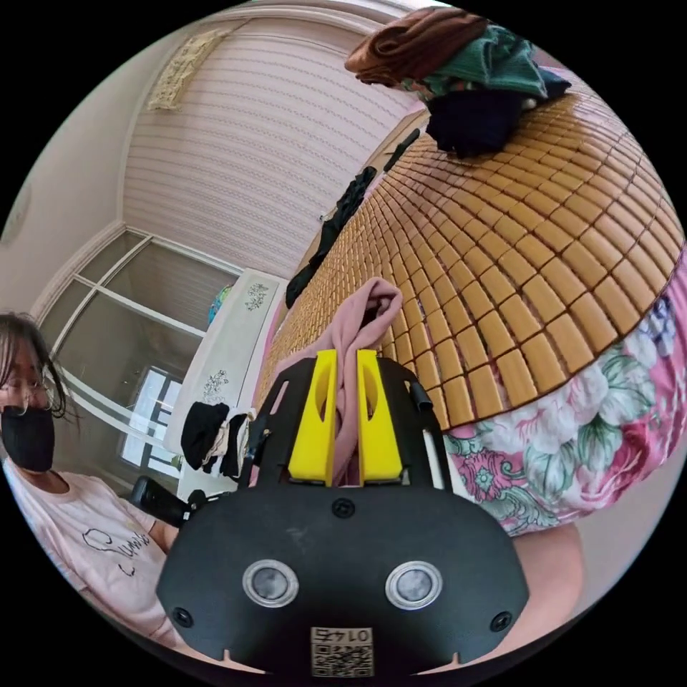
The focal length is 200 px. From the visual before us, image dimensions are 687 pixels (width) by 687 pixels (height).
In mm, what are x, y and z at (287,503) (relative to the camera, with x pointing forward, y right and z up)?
(44, -16, -41)

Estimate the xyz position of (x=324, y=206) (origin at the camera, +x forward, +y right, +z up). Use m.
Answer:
(1.653, -0.200, 1.397)

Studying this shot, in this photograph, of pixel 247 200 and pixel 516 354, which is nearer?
pixel 516 354

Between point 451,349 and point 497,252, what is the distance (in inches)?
4.46

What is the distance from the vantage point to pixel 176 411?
1.109 metres

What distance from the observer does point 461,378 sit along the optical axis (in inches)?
6.34

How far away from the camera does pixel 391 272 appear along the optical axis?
32.5cm

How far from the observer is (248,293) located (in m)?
1.946

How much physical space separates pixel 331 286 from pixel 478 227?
1.654ft

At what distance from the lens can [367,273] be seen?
423 millimetres

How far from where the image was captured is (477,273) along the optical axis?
0.174m

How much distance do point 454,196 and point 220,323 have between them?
1.909m

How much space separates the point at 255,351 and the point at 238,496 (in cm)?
177.7

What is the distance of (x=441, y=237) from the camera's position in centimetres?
23.9

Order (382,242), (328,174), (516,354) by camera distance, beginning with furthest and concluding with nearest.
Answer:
(328,174)
(382,242)
(516,354)

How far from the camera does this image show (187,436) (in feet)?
2.429

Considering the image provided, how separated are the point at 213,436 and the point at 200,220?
225.7 centimetres

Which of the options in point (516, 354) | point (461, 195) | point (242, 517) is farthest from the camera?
point (461, 195)

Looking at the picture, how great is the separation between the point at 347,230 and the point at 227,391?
4.478ft

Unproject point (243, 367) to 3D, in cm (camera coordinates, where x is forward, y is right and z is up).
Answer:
(153.0, -83.4, -13.4)

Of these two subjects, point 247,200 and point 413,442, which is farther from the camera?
point 247,200

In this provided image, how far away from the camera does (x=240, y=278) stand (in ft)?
6.577

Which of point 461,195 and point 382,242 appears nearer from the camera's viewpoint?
point 461,195
